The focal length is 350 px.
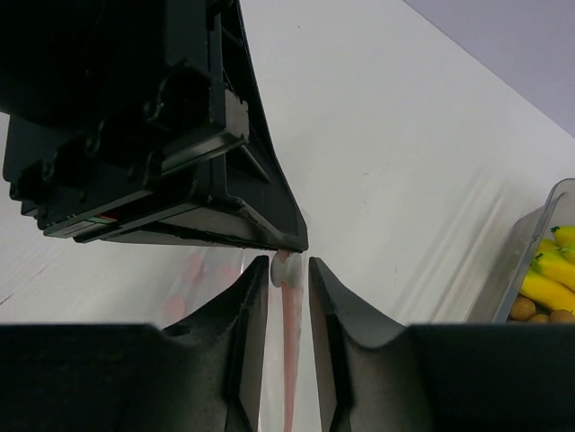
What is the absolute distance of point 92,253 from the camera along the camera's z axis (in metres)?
0.340

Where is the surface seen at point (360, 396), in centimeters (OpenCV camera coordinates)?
(1.1, 2.9, 5.7)

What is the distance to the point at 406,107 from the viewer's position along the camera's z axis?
49.6 cm

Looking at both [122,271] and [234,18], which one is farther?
[122,271]

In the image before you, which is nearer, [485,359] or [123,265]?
[485,359]

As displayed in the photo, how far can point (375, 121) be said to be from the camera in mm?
475

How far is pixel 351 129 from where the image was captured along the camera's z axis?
461 millimetres

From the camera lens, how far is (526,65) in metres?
0.525

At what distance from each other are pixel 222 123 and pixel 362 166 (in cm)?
40.0

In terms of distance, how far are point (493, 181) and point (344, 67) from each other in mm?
264

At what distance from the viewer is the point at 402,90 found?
0.504m

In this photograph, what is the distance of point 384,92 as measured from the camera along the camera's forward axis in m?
0.495

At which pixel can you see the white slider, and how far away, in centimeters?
(287,269), 14.7 centimeters

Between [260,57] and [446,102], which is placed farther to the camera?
[446,102]

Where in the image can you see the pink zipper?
(291,342)

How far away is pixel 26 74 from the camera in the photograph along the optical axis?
0.072 m

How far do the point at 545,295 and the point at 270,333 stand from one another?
0.306 metres

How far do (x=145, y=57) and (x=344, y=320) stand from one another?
7.0cm

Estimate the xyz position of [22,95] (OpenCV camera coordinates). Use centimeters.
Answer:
(-5.9, -2.7, 7.6)
